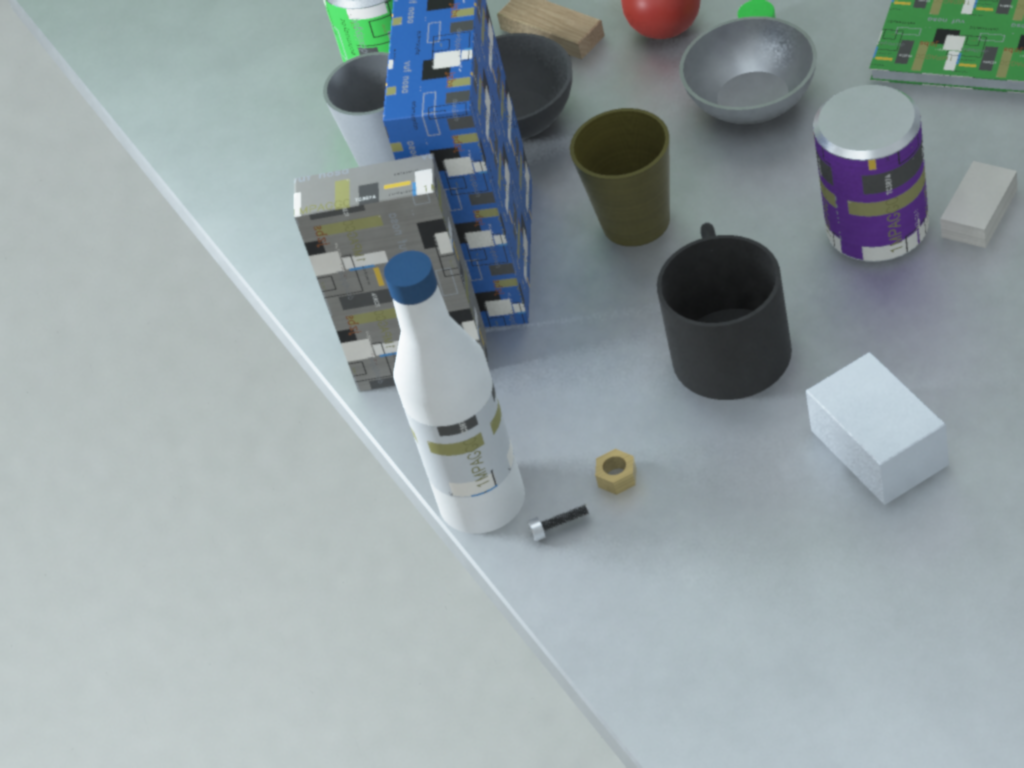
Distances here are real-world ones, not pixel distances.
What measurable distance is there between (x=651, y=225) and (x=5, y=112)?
1746mm

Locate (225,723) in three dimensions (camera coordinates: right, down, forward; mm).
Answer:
(-306, 363, 2496)

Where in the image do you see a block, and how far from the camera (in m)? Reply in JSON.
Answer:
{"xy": [979, 204], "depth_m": 1.665}

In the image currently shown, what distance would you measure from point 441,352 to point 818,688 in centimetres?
31.4

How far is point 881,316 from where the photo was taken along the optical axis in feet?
5.378

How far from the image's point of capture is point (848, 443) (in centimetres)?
153.2

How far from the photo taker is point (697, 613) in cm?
150.5

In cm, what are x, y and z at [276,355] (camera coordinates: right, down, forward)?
(-28.6, -3.5, 283.7)

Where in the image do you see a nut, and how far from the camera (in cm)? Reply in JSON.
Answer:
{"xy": [611, 464], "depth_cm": 159.1}

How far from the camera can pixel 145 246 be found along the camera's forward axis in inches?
118.44

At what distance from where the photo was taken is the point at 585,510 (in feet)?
5.135

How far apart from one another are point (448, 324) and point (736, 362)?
0.756ft

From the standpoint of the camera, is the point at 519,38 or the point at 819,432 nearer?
the point at 819,432

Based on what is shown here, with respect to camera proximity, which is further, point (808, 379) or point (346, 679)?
point (346, 679)

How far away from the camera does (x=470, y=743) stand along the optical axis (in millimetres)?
2421

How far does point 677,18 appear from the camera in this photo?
6.030 feet

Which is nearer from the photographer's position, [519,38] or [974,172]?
[974,172]

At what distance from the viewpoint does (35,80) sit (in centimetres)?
327.4

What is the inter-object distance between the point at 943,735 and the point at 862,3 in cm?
68.0
